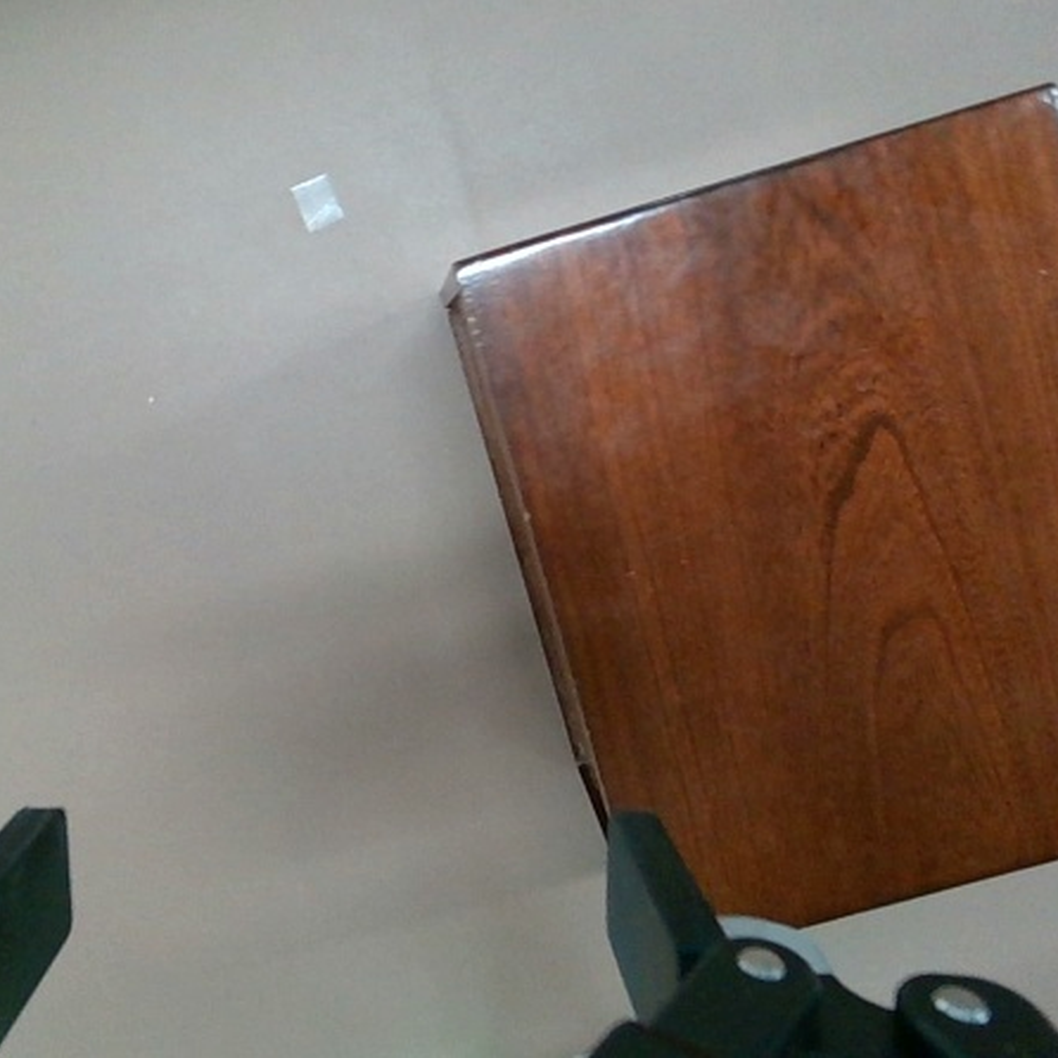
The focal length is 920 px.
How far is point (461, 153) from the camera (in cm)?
57.6
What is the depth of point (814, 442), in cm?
39.5
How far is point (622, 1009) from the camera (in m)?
0.666
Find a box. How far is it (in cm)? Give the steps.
Position in the image: (819, 513)
Edge pixels: (744, 180), (947, 887)
Size in pixels = sqrt((947 - 744)**2 + (887 - 180)**2) = 736 px
Actual size ~ 33.8 cm
Distance from the camera = focal length * actual size / size in pixels = 920 * 33.8 / 736 = 42.2 cm
